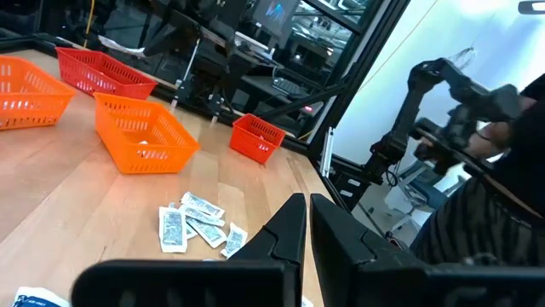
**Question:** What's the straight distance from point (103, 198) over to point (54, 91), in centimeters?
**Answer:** 20 centimeters

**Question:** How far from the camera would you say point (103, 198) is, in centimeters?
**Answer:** 33 centimeters

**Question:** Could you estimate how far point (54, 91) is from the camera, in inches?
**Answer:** 16 inches

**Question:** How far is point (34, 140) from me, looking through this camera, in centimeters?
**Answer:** 36 centimeters

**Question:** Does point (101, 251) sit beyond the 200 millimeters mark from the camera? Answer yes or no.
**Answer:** Yes

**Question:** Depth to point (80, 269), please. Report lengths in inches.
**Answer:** 9 inches

